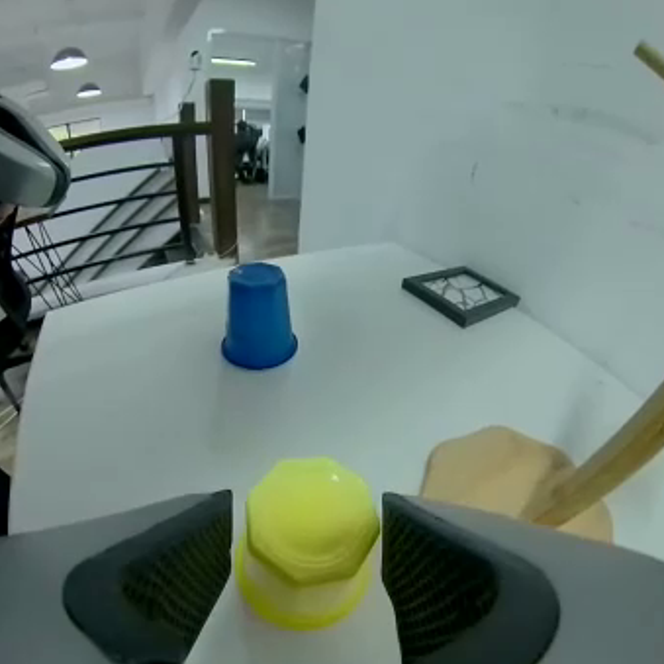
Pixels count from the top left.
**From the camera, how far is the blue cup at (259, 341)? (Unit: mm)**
252 mm

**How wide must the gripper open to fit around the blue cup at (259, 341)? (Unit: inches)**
2 in

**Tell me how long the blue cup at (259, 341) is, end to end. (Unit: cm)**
9 cm

